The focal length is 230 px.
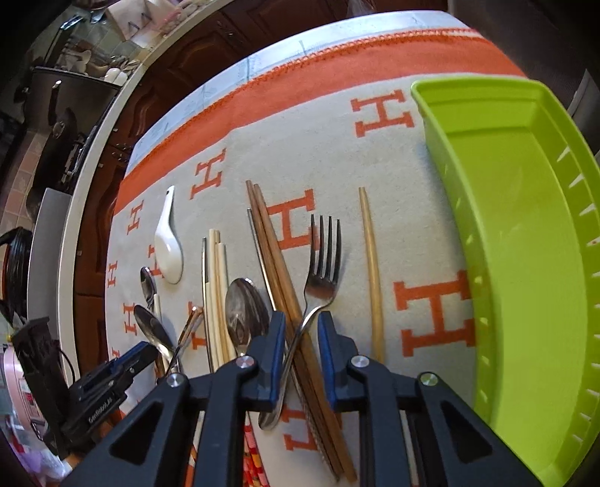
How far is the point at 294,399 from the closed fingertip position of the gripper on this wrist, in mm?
61

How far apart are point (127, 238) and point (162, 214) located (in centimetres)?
13.5

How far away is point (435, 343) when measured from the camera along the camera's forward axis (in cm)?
10.8

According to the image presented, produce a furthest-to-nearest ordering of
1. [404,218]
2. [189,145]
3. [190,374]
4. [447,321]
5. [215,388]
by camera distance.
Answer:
[189,145] → [190,374] → [404,218] → [447,321] → [215,388]

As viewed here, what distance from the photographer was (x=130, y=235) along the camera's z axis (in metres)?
0.278

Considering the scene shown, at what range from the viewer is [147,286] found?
8.62 inches

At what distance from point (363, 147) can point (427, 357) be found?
144mm

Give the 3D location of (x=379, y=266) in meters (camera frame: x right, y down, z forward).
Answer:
(0.046, 0.005, 0.130)

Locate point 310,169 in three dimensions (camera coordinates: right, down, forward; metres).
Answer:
(0.007, -0.065, 0.160)

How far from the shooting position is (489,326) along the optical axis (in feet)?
0.234

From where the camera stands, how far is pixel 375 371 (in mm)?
73

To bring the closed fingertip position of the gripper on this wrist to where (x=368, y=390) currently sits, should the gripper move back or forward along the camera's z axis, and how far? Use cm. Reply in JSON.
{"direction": "back", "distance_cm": 6.5}

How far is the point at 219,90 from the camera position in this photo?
25.5cm

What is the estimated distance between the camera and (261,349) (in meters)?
0.091

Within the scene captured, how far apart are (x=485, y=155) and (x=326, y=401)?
0.633ft

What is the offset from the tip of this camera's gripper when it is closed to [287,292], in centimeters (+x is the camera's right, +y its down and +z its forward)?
(-1.0, -1.4, 1.9)

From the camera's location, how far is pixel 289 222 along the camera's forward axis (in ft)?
0.525

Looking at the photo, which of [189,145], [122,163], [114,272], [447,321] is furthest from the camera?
[122,163]

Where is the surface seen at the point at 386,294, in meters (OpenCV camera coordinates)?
(0.049, 0.021, 0.125)

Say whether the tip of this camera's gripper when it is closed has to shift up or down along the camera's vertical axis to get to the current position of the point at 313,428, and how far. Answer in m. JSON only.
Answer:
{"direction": "down", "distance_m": 0.079}

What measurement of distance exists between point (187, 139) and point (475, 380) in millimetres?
378

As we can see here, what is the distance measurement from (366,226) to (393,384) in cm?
9.5

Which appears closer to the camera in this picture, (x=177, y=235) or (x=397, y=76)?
(x=397, y=76)

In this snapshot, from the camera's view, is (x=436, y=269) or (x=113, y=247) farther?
(x=113, y=247)

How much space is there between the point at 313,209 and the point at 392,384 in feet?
0.391

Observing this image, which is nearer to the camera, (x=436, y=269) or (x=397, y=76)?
(x=436, y=269)

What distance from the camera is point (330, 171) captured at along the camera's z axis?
0.503 ft
